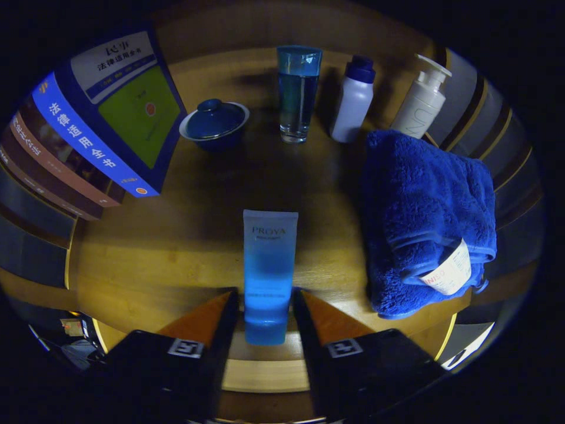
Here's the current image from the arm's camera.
Question: How far back from the lens is the blue tube at column 268, row 265 in cm?
Answer: 12.5

Question: In this picture, how far from the camera is the glossy wooden bench at column 181, row 247 in cm?
Answer: 16.2

Question: what is distance of the small pale bottle at column 352, row 100 to the camera
Give it in cm.
Answer: 14.7

Question: Estimate the camera's range to the round dark-blue lidded bowl at column 214, row 123. Give it in cm.
Answer: 17.0

Question: Tell me the distance between the blue tube at column 268, row 265 and the round dark-blue lidded bowl at column 214, row 123. Give it in cm.
Answer: 16.4

